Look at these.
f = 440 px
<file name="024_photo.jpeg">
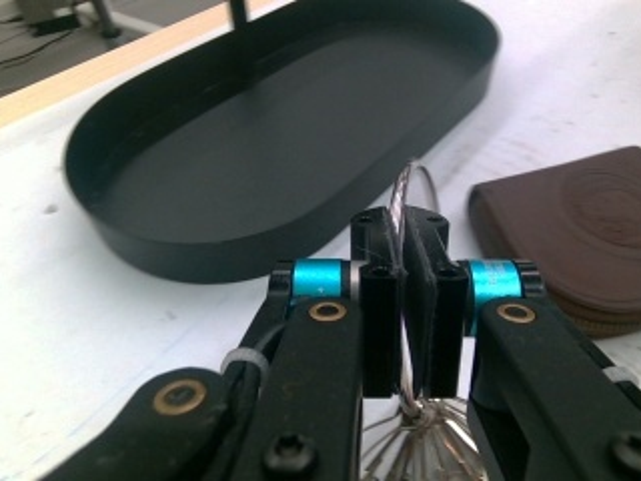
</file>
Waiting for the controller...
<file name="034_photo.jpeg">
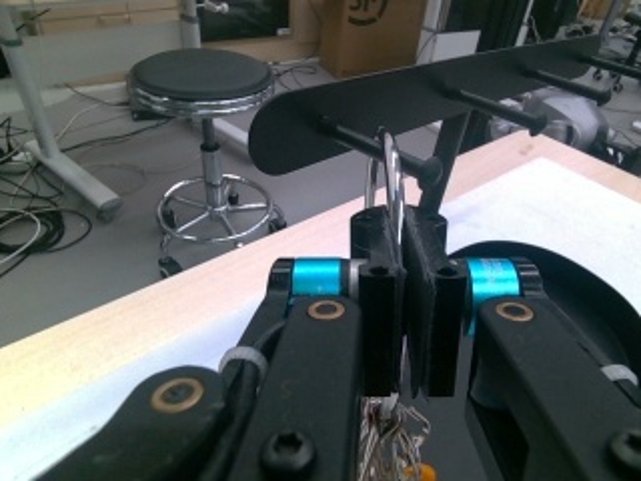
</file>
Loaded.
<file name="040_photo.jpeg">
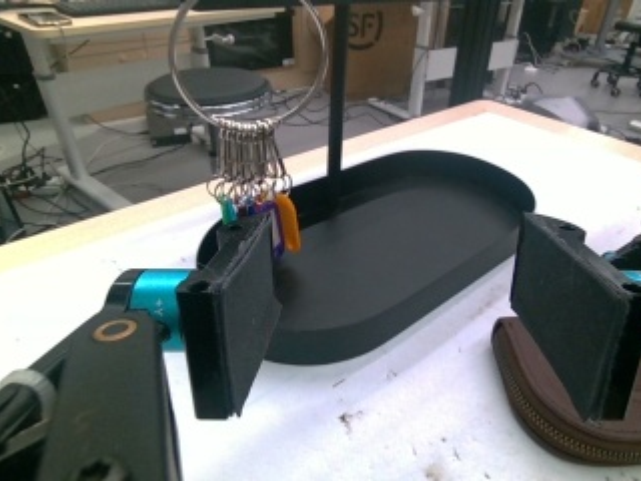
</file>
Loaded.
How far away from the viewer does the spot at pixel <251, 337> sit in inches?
~3.5 inches.
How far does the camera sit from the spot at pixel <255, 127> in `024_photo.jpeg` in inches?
~11.0 inches.
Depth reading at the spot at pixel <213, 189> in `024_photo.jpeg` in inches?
~9.6 inches.
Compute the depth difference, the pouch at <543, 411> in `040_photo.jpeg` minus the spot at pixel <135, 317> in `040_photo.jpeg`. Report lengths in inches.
~5.2 inches.
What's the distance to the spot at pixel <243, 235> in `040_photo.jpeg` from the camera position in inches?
~3.8 inches.
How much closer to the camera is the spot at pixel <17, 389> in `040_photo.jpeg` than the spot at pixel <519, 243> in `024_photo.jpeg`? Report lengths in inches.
4.3 inches.
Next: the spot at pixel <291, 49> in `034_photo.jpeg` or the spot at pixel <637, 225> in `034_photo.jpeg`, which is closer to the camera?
The spot at pixel <637, 225> in `034_photo.jpeg`.
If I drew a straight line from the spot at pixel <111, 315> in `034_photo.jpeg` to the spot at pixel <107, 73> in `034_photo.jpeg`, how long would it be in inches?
~57.4 inches.
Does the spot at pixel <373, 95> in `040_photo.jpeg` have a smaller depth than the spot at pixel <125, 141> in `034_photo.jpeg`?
No.
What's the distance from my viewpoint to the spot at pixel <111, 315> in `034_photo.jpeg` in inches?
~12.6 inches.
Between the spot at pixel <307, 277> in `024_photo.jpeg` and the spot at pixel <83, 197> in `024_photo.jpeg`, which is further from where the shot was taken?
The spot at pixel <83, 197> in `024_photo.jpeg`.
